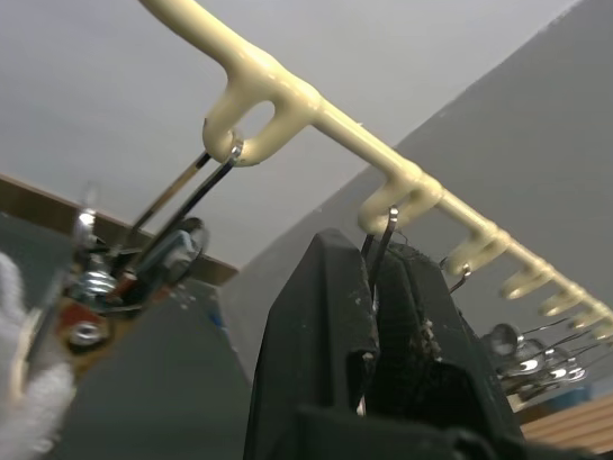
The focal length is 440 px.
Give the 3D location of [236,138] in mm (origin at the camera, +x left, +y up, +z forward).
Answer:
(17, 22, 109)

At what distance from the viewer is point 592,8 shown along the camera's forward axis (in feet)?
2.51

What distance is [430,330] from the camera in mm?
67

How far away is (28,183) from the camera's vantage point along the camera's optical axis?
81.6 cm

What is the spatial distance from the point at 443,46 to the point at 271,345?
0.91 metres

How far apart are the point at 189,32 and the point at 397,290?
61 mm

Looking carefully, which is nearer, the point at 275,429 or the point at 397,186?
the point at 275,429

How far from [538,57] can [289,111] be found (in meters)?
0.91

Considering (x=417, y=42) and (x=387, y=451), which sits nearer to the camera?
(x=387, y=451)

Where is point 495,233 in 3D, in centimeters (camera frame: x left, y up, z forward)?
(-6.5, -0.1, 15.0)

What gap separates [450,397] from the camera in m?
0.06

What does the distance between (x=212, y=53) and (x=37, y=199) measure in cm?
90.3

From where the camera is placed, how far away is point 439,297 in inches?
2.93

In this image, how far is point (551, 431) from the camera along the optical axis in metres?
0.46

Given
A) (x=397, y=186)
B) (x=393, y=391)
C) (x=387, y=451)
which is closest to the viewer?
(x=387, y=451)

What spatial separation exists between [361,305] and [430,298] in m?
0.01

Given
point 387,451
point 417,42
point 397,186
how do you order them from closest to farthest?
1. point 387,451
2. point 397,186
3. point 417,42

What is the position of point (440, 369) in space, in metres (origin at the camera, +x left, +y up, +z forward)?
(-0.019, -0.020, 0.062)

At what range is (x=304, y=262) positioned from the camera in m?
0.09

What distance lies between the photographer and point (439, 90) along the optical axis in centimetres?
92.1

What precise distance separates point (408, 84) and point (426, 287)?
887 millimetres

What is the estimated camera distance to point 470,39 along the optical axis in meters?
0.85
